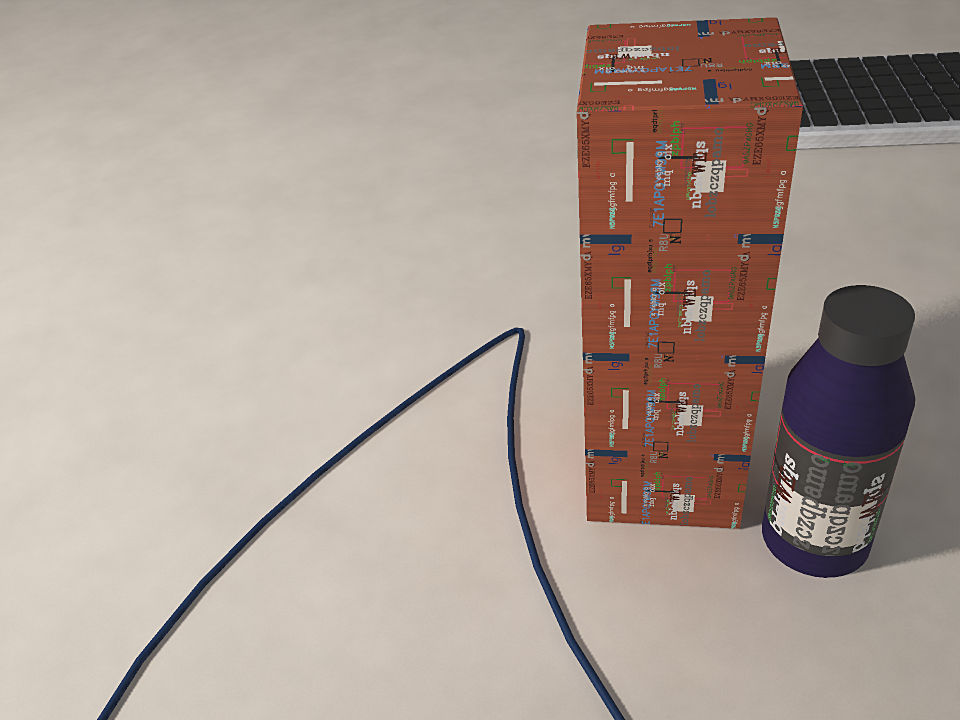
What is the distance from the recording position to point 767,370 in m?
0.479

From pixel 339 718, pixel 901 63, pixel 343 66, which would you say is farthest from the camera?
pixel 343 66

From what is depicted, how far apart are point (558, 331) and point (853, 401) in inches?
8.72

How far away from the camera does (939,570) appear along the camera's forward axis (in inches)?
14.84

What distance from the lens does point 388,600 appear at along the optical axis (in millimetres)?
391

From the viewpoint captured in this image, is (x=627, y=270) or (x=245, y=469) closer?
(x=627, y=270)

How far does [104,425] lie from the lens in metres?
0.496

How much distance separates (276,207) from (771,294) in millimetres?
436

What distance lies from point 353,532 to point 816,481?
8.15 inches

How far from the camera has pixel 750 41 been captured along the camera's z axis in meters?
0.309

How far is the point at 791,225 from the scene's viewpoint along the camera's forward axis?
581 mm

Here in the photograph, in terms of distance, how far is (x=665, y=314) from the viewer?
1.081 ft

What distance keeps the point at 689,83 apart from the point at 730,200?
1.58 inches

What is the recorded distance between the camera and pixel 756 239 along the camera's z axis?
30.4 cm

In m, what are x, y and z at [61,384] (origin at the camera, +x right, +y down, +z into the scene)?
(-0.246, 0.014, 0.527)

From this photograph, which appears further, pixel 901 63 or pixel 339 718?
pixel 901 63

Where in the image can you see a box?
[679, 259]

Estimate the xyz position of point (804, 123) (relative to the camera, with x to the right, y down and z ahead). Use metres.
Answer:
(0.235, -0.171, 0.648)
